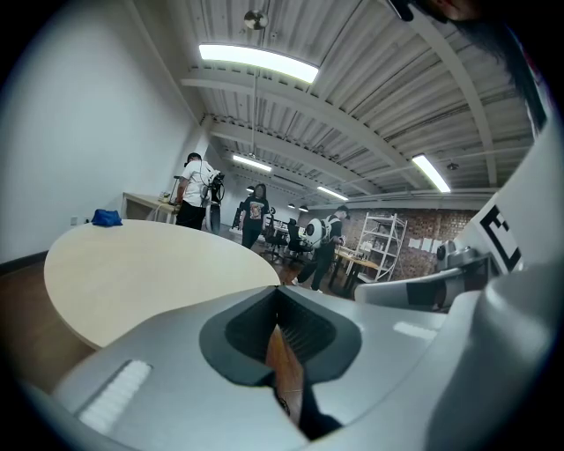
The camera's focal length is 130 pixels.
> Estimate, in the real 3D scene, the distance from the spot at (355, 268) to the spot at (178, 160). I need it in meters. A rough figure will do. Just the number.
4.26
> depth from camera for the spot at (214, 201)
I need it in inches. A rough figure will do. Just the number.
59
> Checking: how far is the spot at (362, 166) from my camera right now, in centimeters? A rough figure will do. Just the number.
289
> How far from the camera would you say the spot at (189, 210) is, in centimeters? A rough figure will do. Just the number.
135
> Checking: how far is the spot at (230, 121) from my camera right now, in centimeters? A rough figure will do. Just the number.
254
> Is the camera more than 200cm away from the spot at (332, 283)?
Yes
